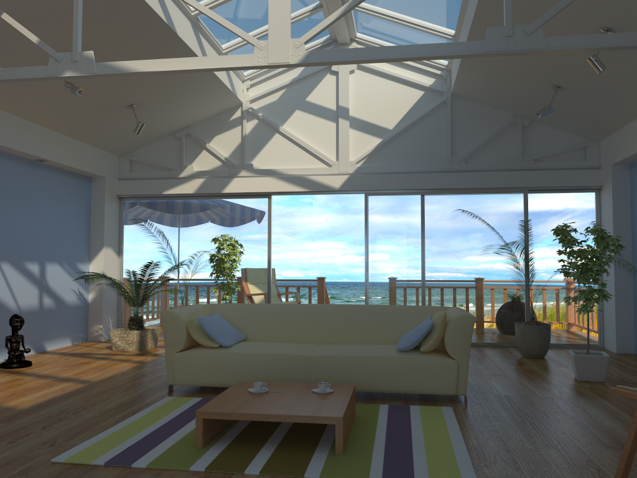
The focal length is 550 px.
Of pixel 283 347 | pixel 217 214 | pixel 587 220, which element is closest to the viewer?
pixel 283 347

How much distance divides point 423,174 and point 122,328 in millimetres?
4234

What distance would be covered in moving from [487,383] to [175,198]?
491cm

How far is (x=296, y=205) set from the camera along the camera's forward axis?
14.0m

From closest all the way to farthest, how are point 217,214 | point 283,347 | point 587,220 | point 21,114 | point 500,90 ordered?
point 283,347 → point 21,114 → point 500,90 → point 587,220 → point 217,214

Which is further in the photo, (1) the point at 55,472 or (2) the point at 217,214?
(2) the point at 217,214

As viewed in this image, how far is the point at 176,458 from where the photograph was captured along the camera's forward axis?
281cm

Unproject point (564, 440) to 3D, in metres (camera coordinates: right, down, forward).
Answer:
(1.40, 1.15, 3.15)

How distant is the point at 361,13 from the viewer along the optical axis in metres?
6.59

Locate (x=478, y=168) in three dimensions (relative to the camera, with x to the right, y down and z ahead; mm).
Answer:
(2052, -897, 7068)

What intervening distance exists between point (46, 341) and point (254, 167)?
3.36 meters

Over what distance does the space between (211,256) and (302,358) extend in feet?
10.7

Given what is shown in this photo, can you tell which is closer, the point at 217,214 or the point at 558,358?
the point at 558,358

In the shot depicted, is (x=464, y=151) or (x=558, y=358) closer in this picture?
(x=558, y=358)

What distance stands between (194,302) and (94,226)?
1.68 meters

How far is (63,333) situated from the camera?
22.4 feet

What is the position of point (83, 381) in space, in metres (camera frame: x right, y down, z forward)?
(-2.03, 1.23, 4.78)

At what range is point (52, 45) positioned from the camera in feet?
15.8

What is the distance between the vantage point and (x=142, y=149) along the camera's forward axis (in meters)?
7.82

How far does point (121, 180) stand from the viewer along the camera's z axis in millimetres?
7841

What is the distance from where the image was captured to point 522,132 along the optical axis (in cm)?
706

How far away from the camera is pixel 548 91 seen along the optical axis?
19.5 feet

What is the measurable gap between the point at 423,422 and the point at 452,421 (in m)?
0.19
